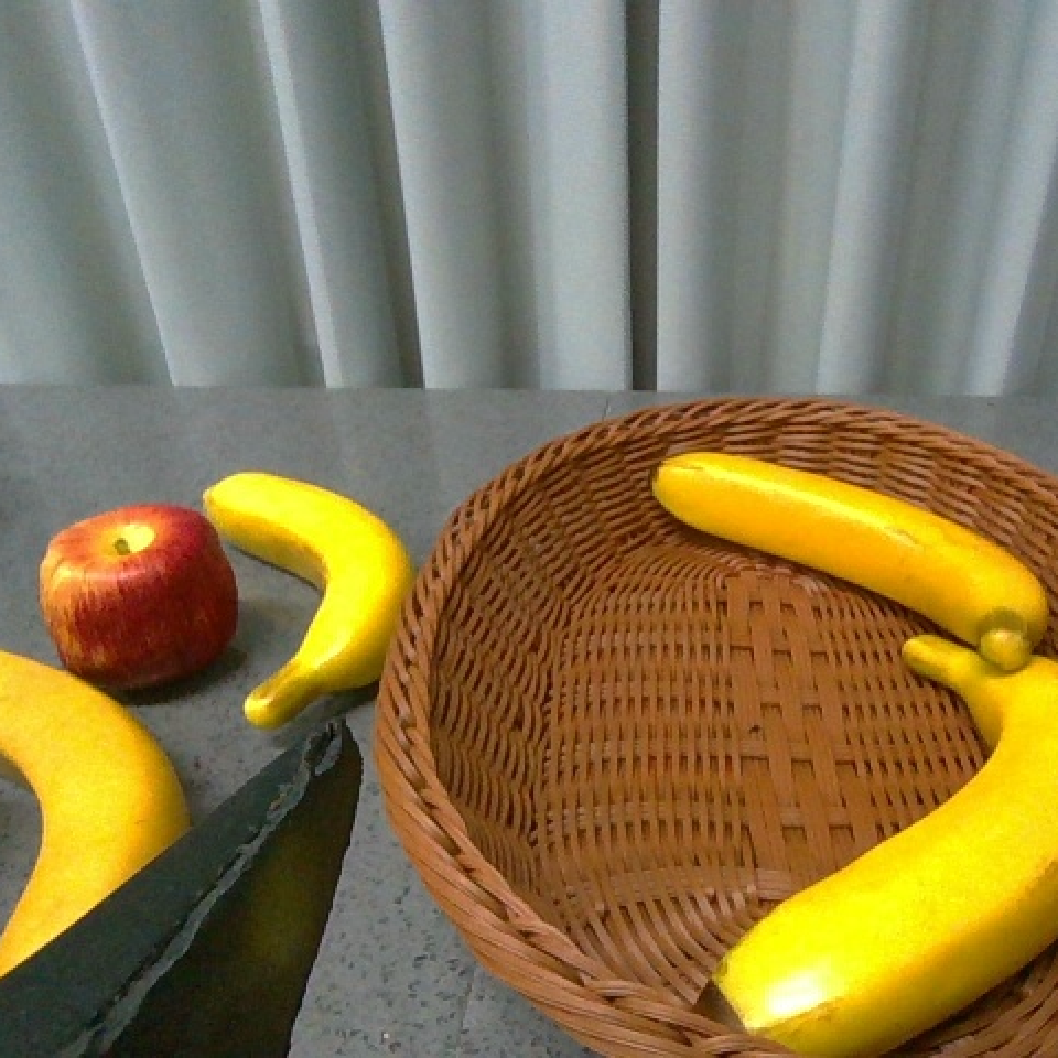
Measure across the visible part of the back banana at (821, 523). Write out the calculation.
Physical size: about 17.2 cm
Endpoints: (677, 457), (1045, 627)
Apparent size = sqrt((1045 - 677)^2 + (627 - 457)^2) = 405 px
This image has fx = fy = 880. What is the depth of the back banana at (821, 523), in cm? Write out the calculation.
Distance from the camera = focal length * physical size / apparent size = 880 * 17.2 / 405 = 37.4 cm
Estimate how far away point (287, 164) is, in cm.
58.4
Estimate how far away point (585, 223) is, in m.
0.572
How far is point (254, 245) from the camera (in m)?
0.602
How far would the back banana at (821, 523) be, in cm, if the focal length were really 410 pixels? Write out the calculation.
Distance from the camera = focal length * physical size / apparent size = 410 * 17.2 / 405 = 17.4 cm
